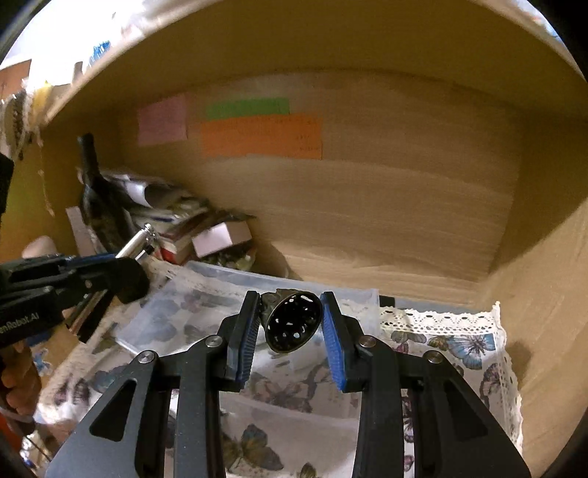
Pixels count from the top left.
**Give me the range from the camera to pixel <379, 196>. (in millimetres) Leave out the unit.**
298

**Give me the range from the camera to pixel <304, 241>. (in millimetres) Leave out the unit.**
371

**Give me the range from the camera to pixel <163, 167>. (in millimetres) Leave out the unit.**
387

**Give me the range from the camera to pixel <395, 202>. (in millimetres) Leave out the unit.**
294

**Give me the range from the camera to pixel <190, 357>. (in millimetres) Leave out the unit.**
65

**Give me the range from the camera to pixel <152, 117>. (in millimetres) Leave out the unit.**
338

